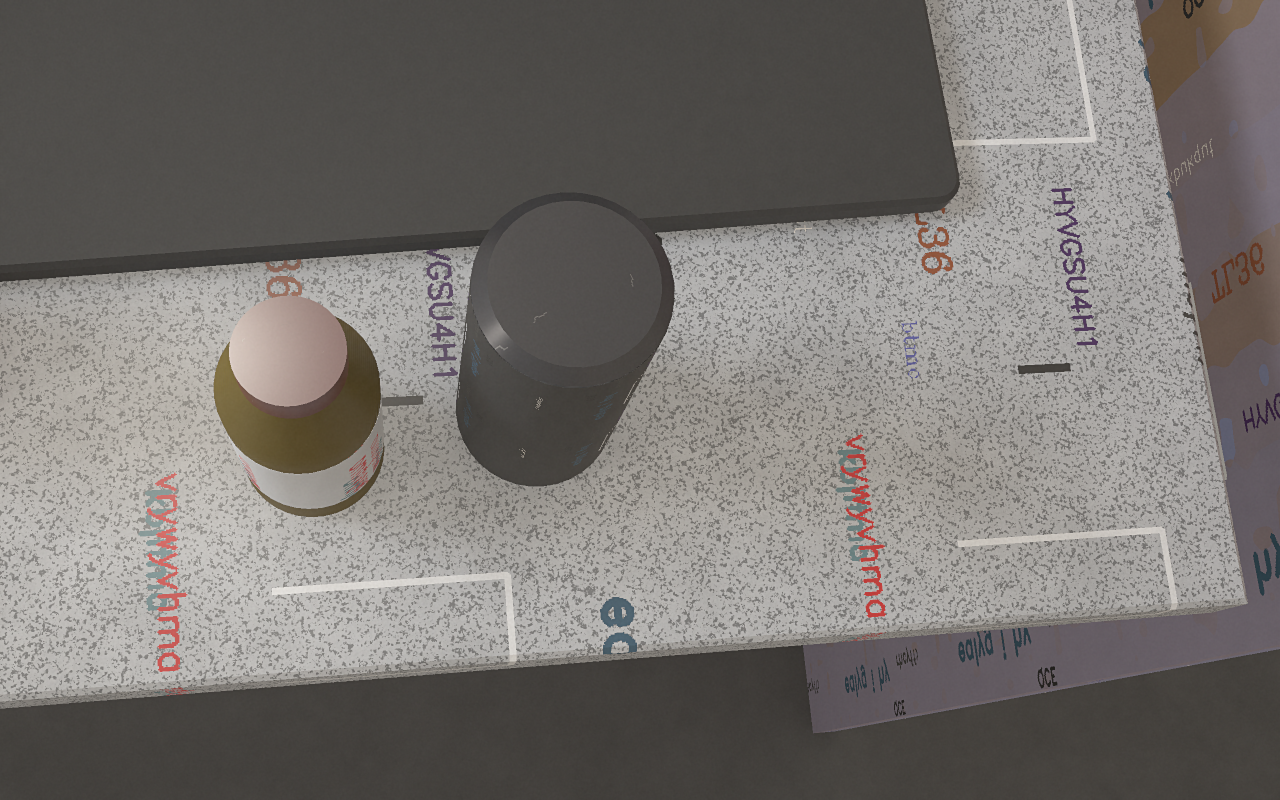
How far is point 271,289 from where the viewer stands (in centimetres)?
52.0

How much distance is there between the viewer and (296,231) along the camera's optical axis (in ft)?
1.69

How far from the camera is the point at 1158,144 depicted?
584mm

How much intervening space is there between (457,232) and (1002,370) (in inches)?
7.84

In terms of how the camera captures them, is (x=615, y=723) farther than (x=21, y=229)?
Yes

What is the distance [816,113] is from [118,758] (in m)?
0.97

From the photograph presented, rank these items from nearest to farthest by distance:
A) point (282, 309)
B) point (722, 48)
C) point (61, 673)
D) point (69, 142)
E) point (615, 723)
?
point (282, 309) → point (61, 673) → point (69, 142) → point (722, 48) → point (615, 723)

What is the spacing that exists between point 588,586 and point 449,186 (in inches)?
5.66

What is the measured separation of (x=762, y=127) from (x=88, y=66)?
23.2 cm

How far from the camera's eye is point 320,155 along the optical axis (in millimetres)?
522

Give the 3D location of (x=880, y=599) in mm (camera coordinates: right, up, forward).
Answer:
(82, -68, 523)

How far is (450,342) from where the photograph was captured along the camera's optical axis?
0.52 m

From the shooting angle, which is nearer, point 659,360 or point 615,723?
point 659,360

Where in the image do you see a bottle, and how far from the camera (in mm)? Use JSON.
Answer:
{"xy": [302, 406], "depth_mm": 399}

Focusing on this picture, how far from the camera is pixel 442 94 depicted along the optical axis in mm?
534

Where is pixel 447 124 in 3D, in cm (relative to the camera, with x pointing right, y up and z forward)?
(-6.6, 9.5, 53.2)

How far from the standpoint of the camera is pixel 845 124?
1.816ft

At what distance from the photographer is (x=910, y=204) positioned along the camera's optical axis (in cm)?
55.1
